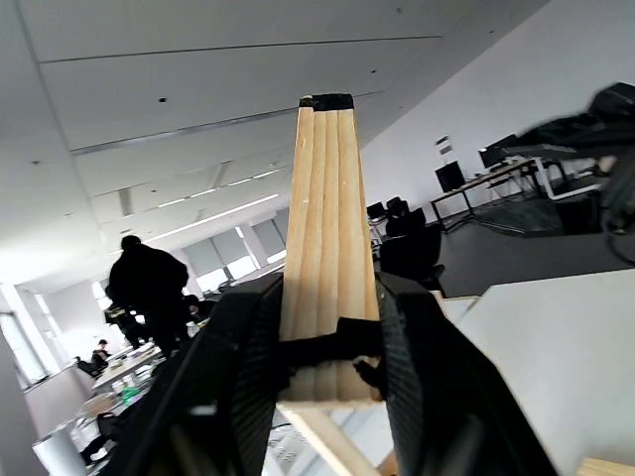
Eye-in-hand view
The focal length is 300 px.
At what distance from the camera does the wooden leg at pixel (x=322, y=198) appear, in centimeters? 11.8 centimeters.
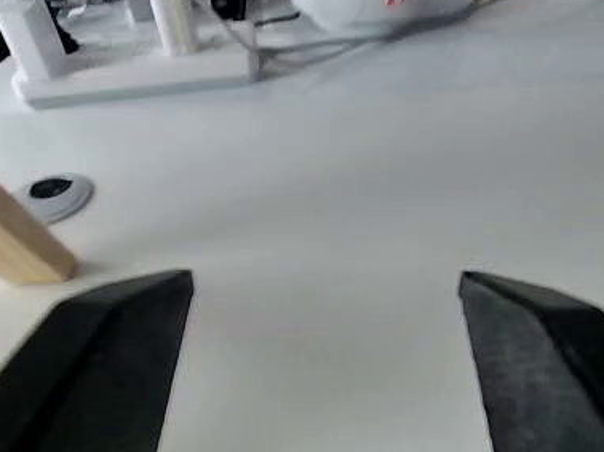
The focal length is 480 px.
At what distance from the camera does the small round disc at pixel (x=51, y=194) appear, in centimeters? 34.3 centimeters.
